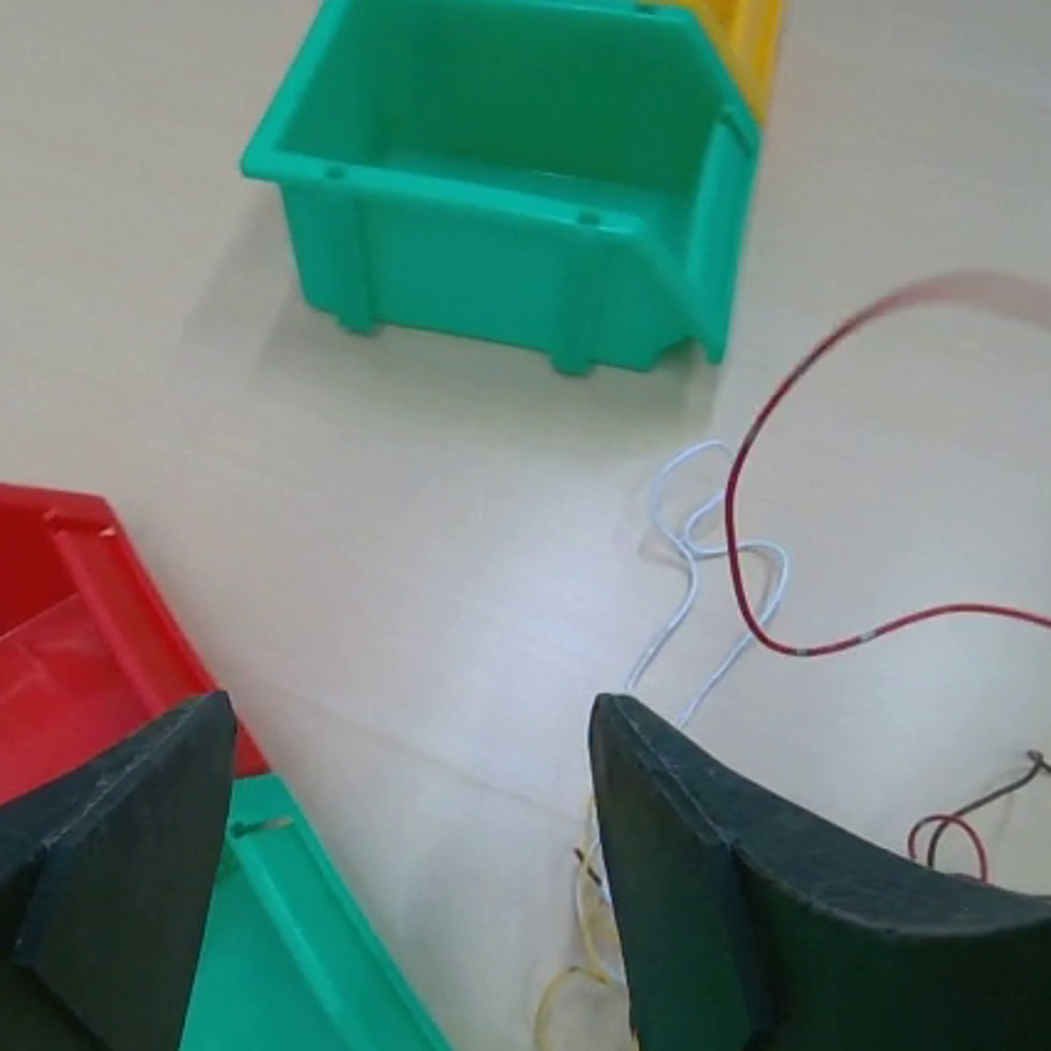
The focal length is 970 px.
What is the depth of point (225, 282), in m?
0.414
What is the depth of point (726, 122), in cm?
38.3
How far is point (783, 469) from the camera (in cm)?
36.4
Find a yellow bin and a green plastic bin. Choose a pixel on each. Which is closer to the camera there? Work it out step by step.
Yellow bin: at (741, 35), depth ≈ 40.2 cm
Green plastic bin: at (499, 203), depth ≈ 31.9 cm
Depths: 31.9 < 40.2
Answer: green plastic bin
